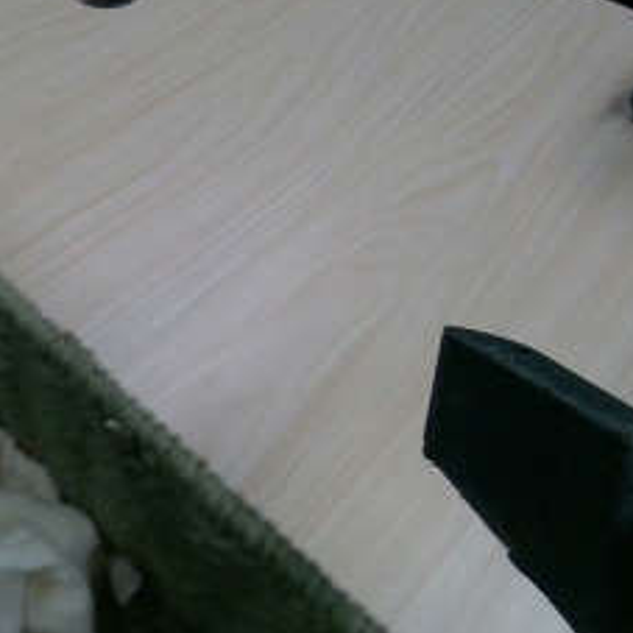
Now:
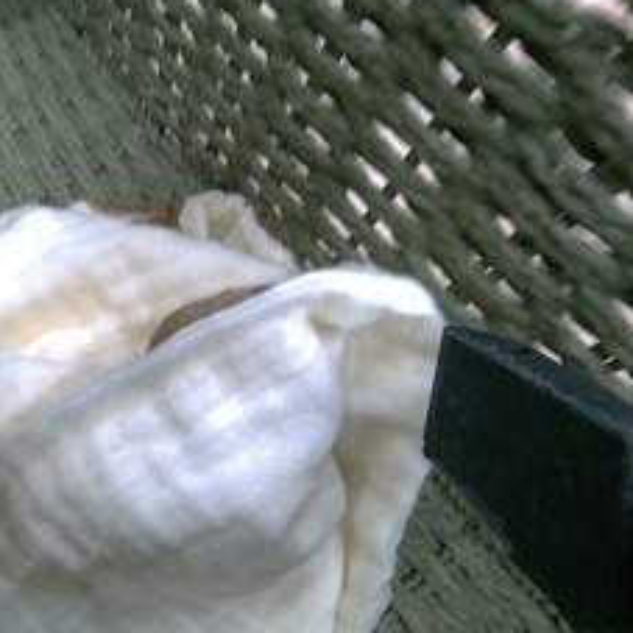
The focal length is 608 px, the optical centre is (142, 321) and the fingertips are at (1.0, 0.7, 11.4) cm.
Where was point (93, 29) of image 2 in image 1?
out of view
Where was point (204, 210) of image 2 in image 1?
out of view
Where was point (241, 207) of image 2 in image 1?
[3, 438]
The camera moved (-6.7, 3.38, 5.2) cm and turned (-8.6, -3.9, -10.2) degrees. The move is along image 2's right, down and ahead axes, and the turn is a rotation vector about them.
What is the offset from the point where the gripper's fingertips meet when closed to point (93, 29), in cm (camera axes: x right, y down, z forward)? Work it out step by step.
In image 1: out of view, so can't triangulate
Depth ~ 21.7 cm
Right of the camera = (x - centre x) * depth / focal length = (93 - 142) * 21.7 / 608 = -1.7 cm
Down from the camera = (y - centre y) * depth / focal length = (29 - 321) * 21.7 / 608 = -10.4 cm
From the fingertips = (right, down, depth) - fingertips = (-1.7, -10.4, 21.7) - (1.0, 0.7, 11.4) = (-2.7, -11.1, 10.3) cm
Is that point where the fingertips would close? no
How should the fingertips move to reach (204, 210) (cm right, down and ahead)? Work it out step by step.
In image 1: out of view, so can't triangulate
Depth ~ 17.3 cm
Right of the camera = (x - centre x) * depth / focal length = (204 - 142) * 17.3 / 608 = 1.8 cm
Down from the camera = (y - centre y) * depth / focal length = (210 - 321) * 17.3 / 608 = -3.2 cm
From the fingertips = (right, down, depth) - fingertips = (1.8, -3.2, 17.3) - (1.0, 0.7, 11.4) = (0.8, -3.9, 5.9) cm
Is that point where the fingertips would close? no
